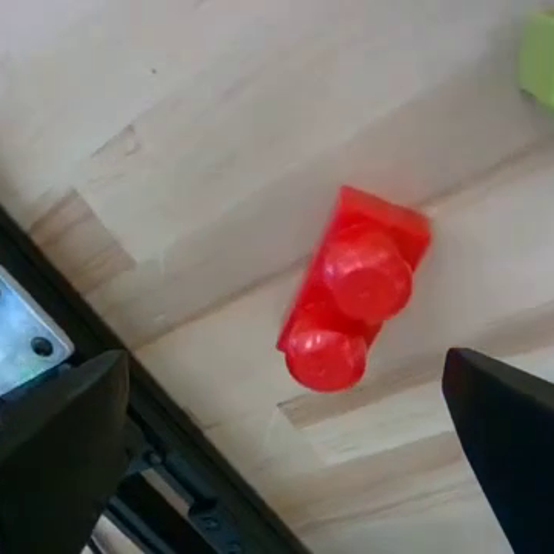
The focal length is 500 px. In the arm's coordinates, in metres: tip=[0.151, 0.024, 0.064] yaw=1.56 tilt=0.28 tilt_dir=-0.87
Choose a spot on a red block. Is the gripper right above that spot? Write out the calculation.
Red block: pixel (354, 293)
Spot straight below the gripper: (316, 247)
Offset right in the image ≈ 0.013 m
Offset up in the image ≈ -0.005 m
Image right, in the arm's axes = (cos(yaw), sin(yaw)) = (cos(1.56), sin(1.56)) = (0.011, 1.000)
Image up, in the arm's axes = (-sin(yaw), cos(yaw)) = (-1.000, 0.011)
Move = offset right × image right + offset up × image up = 0.013 × (0.011, 1.000) + (-0.005) × (-1.000, 0.011) = (0.005, 0.013) m
Target = tip + move = (0.151, 0.024) + (0.005, 0.013) = (0.156, 0.037) m
Distance to move = √(0.005² + 0.013²) = 0.014 m
Lined up (within 0.02 m)? 0.014 < 0.02, so yes
